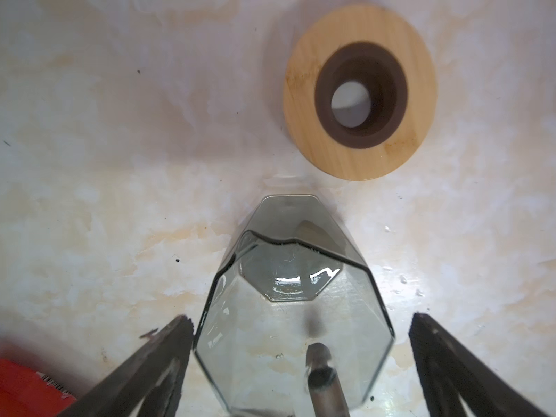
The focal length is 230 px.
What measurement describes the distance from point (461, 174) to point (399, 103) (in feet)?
0.279

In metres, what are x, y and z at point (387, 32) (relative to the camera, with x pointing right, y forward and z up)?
(0.069, 0.134, 0.103)

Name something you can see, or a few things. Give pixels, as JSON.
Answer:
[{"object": "glass jug", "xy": [287, 274]}]

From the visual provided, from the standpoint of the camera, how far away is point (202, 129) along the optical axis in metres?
0.176

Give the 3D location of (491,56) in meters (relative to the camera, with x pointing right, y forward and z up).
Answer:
(0.161, 0.155, 0.107)

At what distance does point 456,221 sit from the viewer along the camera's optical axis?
0.181 m

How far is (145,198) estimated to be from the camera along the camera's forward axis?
189 millimetres

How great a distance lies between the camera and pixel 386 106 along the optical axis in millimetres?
149

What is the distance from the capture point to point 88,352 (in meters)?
0.218

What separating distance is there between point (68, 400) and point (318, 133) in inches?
10.85

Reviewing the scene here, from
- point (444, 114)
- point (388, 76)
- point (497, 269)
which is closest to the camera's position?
point (388, 76)

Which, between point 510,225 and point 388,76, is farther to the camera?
point 510,225

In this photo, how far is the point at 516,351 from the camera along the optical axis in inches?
7.97

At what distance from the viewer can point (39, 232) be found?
19.8cm

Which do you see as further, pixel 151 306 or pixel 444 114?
pixel 151 306

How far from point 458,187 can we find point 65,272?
0.322m

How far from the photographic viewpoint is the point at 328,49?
0.138 metres

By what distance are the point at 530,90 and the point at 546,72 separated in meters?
0.017
